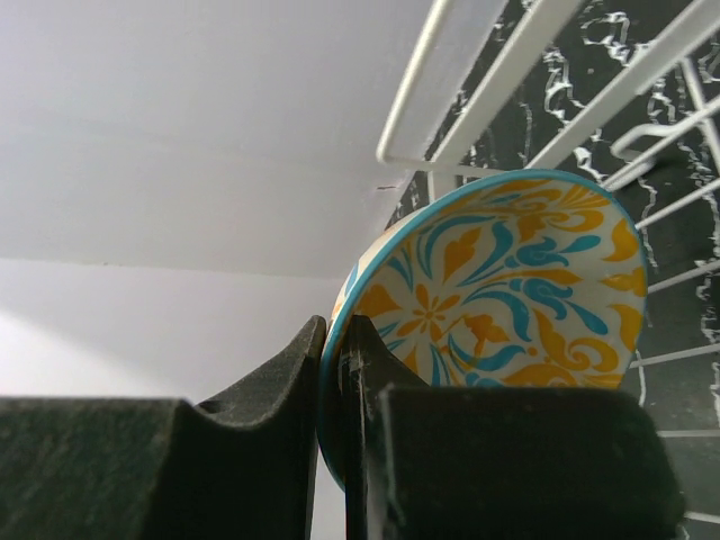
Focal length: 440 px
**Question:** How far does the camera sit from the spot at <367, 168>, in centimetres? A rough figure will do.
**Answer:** ~62 cm.

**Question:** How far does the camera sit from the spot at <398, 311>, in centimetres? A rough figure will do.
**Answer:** ~16 cm.

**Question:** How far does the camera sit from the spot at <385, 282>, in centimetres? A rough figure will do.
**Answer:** ~16 cm.

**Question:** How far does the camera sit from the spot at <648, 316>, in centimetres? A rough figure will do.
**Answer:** ~22 cm.

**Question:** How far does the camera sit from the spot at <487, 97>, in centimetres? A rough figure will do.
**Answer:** ~18 cm.

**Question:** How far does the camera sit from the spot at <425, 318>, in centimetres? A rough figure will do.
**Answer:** ~17 cm.

